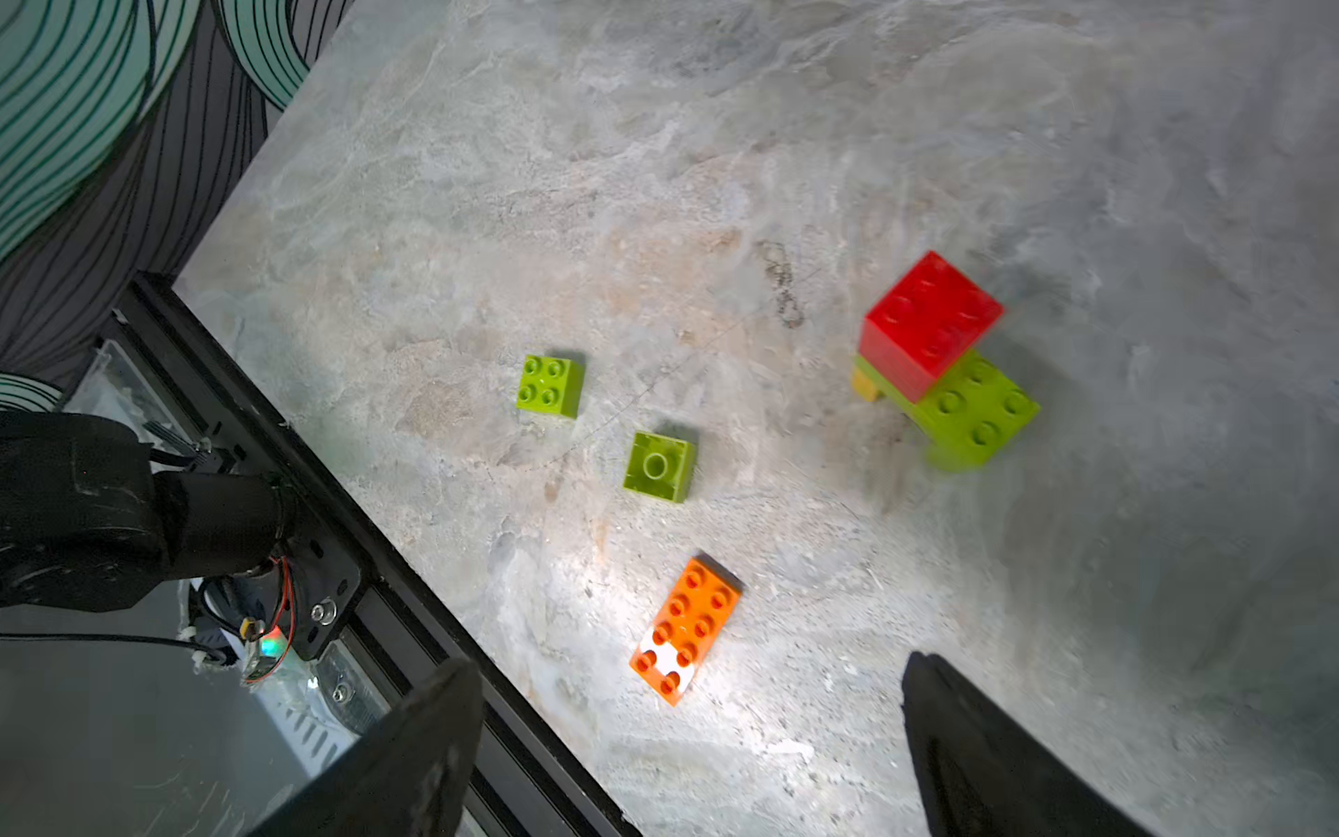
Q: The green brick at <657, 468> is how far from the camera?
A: 26.1 centimeters
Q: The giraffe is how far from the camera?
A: 15.4 centimeters
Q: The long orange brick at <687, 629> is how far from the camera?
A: 24.8 centimeters
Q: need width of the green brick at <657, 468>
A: 3.6 centimeters
